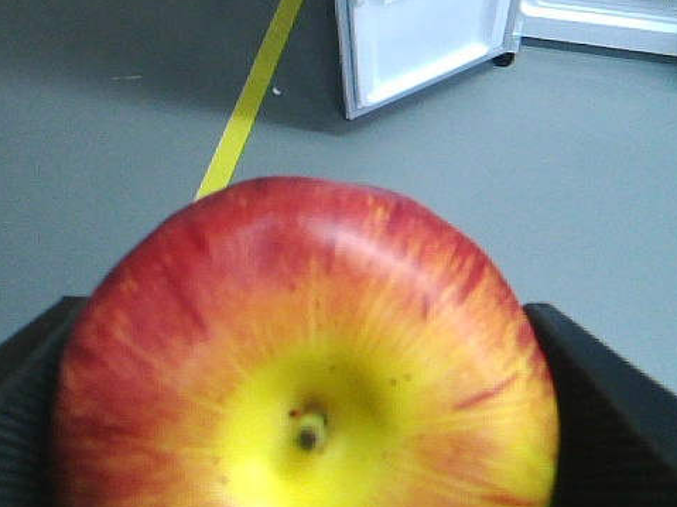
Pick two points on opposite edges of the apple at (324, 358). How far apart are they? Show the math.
Physical size ≈ 6.7 cm
Edge pixels: (62, 358), (543, 358)
Size in pixels = 543 − 62 = 481 px
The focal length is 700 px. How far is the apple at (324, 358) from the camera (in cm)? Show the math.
Depth = focal length × physical size ÷ size in pixels = 700 × 6.7 ÷ 481 = 9.8 cm
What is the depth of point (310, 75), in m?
1.541
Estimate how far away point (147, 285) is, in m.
0.095
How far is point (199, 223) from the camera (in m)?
0.100
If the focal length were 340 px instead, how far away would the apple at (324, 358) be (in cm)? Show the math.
Depth = focal length × physical size ÷ size in pixels = 340 × 6.7 ÷ 481 = 4.7 cm
